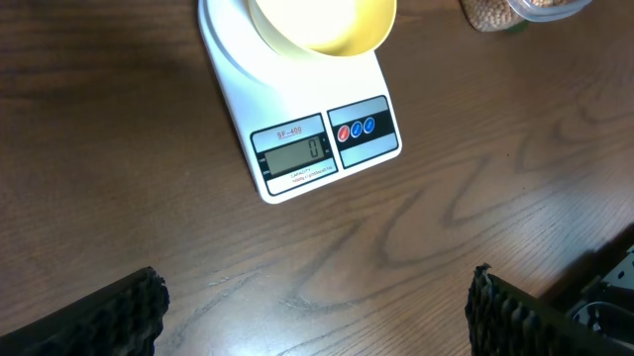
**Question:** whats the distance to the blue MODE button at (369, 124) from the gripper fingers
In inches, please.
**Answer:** About 9.2 inches straight-line.

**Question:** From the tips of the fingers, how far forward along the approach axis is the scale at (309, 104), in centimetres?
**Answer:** 21.0 centimetres more.

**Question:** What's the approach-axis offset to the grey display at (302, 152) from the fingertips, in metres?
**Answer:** About 0.189 metres.

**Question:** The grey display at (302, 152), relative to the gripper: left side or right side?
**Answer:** Easy: left.

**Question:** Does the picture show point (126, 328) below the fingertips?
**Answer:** Yes.

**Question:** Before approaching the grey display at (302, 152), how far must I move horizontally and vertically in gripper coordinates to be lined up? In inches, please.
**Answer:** The gripper should go 0.6 inches to the left and 1.2 inches down.

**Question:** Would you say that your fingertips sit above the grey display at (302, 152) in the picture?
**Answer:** No.

